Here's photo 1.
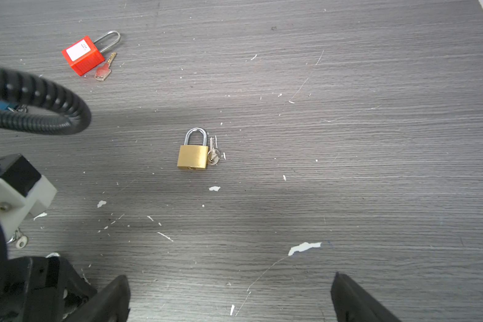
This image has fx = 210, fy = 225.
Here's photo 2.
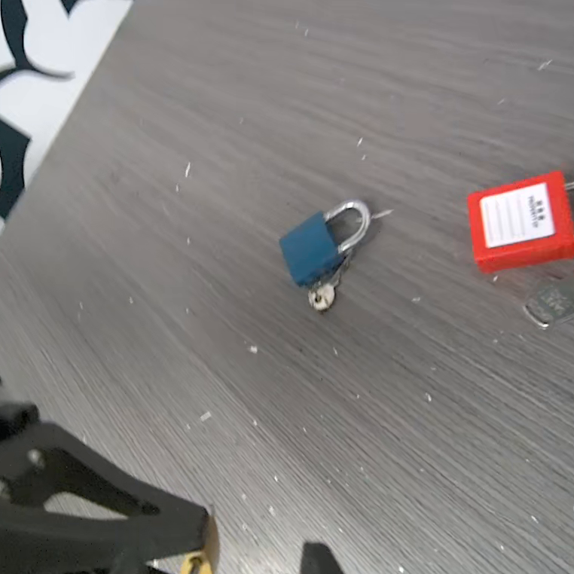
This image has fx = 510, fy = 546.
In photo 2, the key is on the right.
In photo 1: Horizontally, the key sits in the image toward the left.
